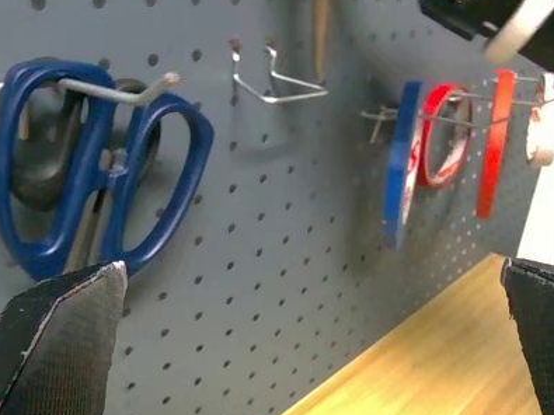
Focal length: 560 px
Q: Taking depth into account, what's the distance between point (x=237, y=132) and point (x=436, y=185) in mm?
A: about 236 millimetres
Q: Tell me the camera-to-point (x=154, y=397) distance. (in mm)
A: about 311 millimetres
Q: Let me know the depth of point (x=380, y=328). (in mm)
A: about 508 millimetres
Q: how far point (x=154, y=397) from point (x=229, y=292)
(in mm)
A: about 74 millimetres
